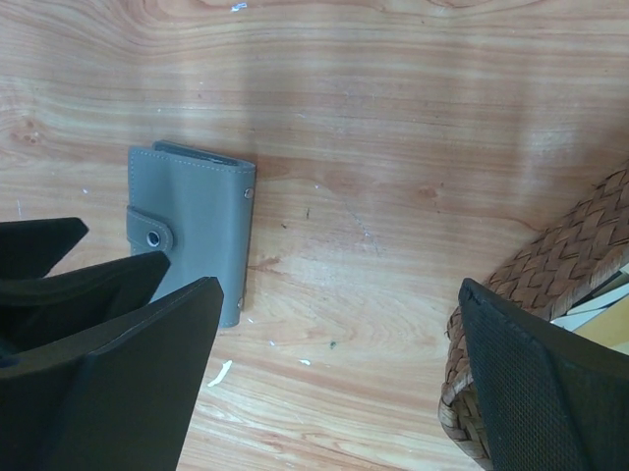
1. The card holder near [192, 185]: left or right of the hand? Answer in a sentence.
Horizontally, the card holder near [192, 185] is offset from the gripper to the left.
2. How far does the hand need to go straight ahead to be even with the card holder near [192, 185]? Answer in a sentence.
The approach-axis offset between the TCP and the card holder near [192, 185] is 0.096 meters.
